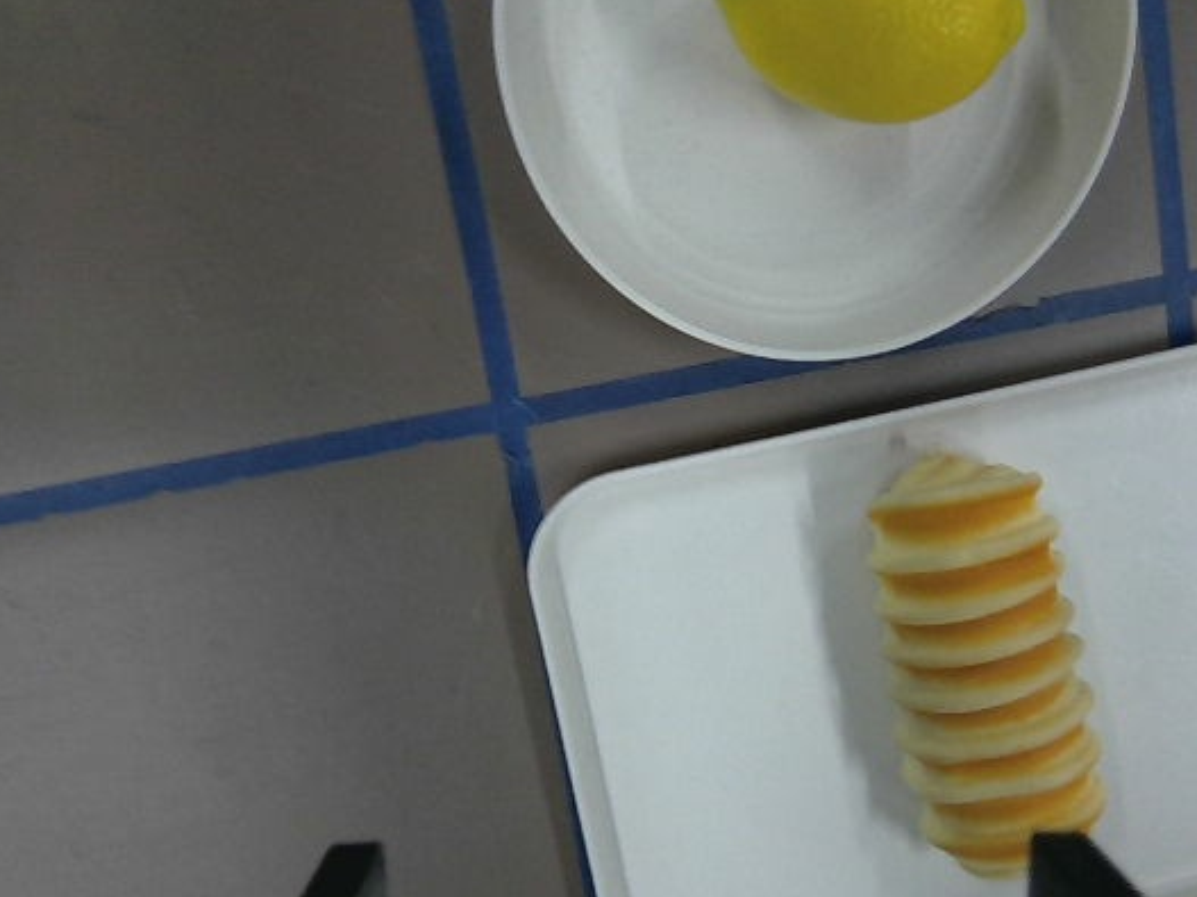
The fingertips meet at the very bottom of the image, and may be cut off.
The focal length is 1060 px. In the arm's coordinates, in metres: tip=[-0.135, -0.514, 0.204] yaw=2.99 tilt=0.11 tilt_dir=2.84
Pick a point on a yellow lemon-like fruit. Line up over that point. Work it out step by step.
Yellow lemon-like fruit: at (864, 17)
Going straight down, the gripper lands at: (592, 573)
Offset right in the picture ≈ 0.073 m
Offset up in the picture ≈ 0.165 m
Picture right, in the arm's axes = (cos(yaw), sin(yaw)) = (cos(2.99), sin(2.99)) = (-0.989, 0.151)
Picture up, in the arm's axes = (-sin(yaw), cos(yaw)) = (-0.151, -0.989)
Move = offset right * picture right + offset up * picture up = 0.073 * (-0.989, 0.151) + 0.165 * (-0.151, -0.989) = (-0.097, -0.152) m
Goal = tip + move = (-0.135, -0.514) + (-0.097, -0.152) = (-0.232, -0.666) m
Distance to move = sqrt((-0.097)^2 + (-0.152)^2) = 0.180 m
Lined up before the move (within 0.02 m)? 0.180 >= 0.02, so no
